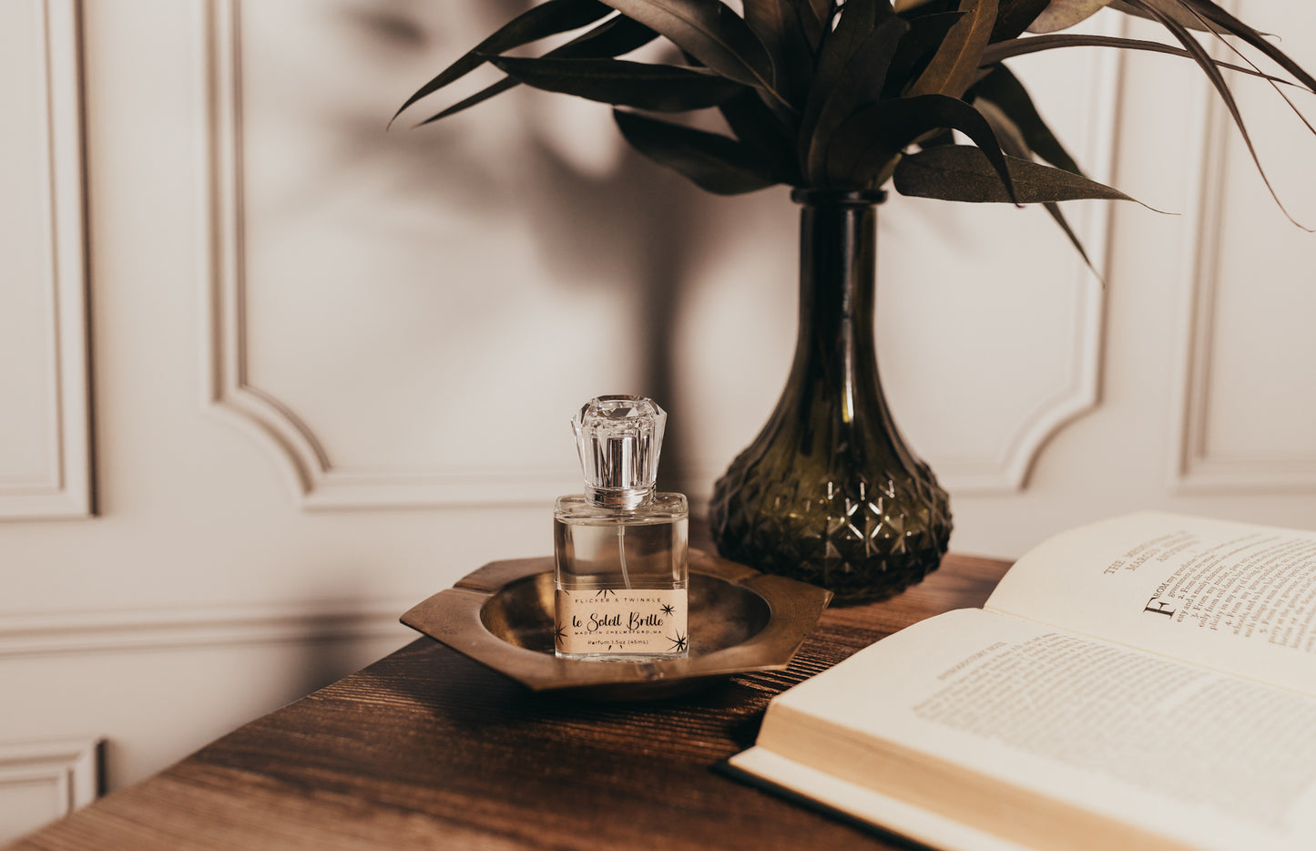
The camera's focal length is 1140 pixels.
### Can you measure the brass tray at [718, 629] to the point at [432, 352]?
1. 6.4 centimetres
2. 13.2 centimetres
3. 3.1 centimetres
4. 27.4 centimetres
4

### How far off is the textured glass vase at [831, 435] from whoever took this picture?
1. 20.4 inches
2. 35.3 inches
1

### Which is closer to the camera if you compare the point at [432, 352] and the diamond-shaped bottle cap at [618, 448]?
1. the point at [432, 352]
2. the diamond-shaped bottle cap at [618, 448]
2

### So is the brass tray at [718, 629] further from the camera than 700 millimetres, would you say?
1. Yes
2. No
2

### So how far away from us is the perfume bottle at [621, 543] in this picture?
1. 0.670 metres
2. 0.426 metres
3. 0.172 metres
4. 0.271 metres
2

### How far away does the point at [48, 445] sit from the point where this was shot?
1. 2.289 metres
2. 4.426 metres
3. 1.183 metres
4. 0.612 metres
4

